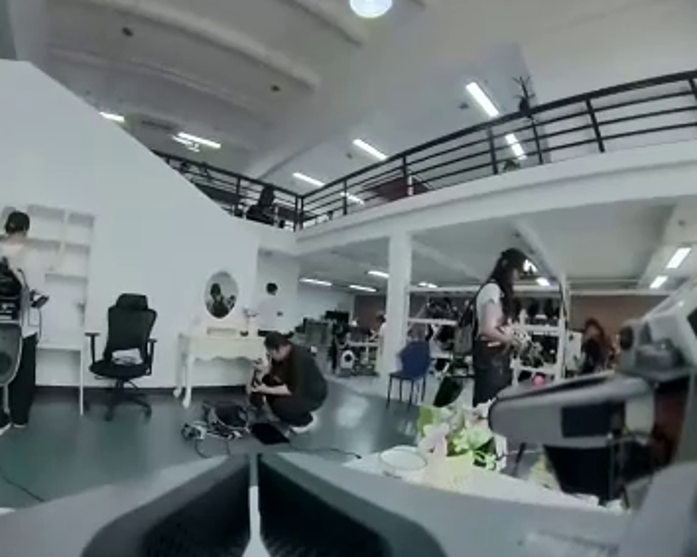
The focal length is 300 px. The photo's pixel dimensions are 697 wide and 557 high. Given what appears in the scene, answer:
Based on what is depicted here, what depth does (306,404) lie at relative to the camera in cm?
236.2

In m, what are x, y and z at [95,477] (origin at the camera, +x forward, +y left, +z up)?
(1.019, 1.312, -1.128)

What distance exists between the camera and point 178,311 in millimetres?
2789

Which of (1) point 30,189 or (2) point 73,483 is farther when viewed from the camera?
(1) point 30,189

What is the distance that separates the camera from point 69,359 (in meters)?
1.893

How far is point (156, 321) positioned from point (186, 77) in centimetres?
504.1

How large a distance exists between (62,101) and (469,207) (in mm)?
4651

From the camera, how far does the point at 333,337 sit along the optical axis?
549.5 centimetres

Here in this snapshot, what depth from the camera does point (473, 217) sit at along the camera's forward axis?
355.7 centimetres

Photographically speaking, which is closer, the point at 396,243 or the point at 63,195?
the point at 63,195

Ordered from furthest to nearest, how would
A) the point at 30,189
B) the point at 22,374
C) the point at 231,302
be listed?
the point at 231,302
the point at 30,189
the point at 22,374

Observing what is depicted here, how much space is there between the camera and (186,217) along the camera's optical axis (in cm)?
294.6

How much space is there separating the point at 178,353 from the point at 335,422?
184.4 cm

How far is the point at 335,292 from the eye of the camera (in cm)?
638.6

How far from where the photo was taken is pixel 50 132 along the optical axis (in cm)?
180.4

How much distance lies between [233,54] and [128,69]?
82.97 inches

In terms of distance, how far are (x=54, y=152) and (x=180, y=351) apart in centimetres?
251.4

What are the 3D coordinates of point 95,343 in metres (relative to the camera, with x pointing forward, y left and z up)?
(2.056, 2.325, -0.603)

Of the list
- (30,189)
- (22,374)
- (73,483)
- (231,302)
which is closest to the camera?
(73,483)

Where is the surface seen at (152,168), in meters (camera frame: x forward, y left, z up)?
(2.671, 2.040, 1.281)

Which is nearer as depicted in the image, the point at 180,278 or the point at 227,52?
the point at 180,278

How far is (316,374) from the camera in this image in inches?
99.63

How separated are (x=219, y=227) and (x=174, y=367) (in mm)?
1733
